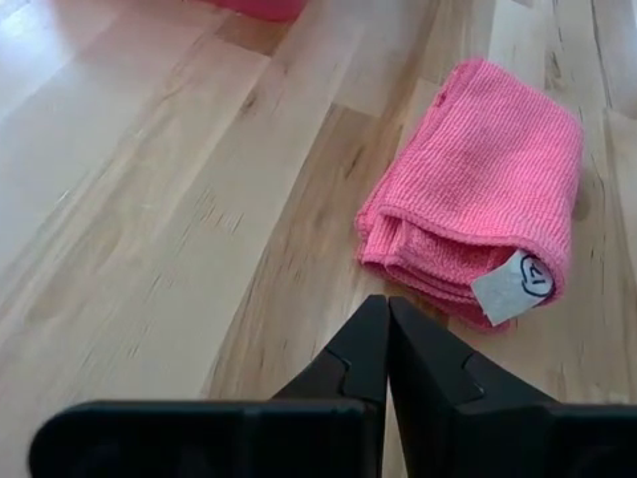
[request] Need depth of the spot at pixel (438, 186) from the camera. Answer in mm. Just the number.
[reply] 182
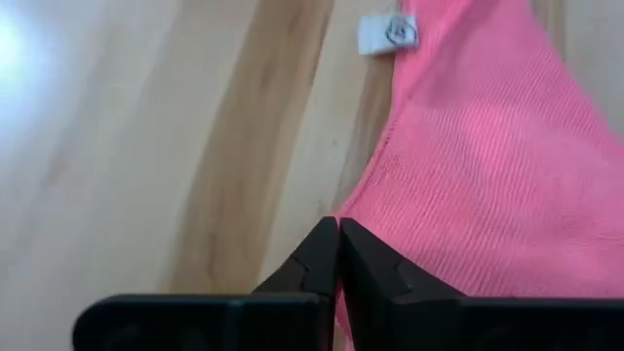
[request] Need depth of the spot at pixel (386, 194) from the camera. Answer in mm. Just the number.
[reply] 152
